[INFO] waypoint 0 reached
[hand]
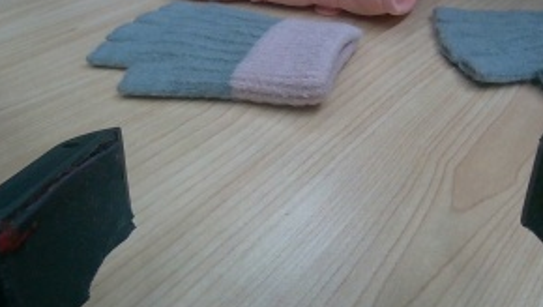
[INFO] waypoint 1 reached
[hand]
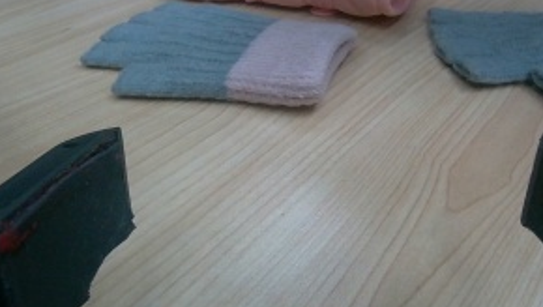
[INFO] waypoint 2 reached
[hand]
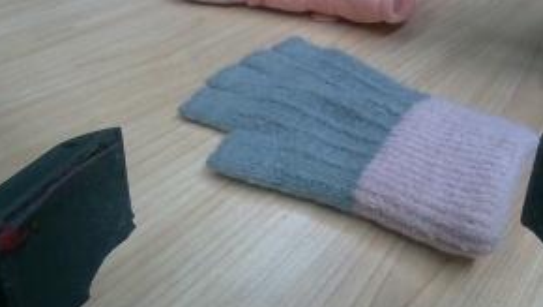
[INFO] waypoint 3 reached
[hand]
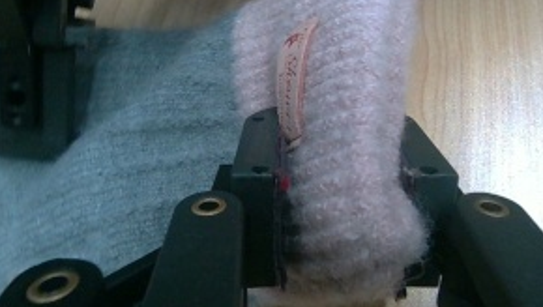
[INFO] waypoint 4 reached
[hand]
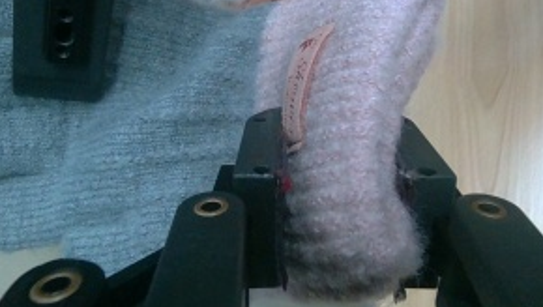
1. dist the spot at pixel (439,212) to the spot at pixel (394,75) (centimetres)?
3.3 cm.
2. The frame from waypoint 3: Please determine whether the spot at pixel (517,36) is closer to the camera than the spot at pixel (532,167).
No.
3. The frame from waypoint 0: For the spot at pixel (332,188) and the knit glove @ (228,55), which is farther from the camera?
The knit glove @ (228,55).
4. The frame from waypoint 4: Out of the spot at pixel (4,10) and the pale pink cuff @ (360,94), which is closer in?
The pale pink cuff @ (360,94).
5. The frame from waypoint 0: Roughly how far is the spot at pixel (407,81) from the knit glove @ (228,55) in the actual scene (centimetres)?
10.3 cm.
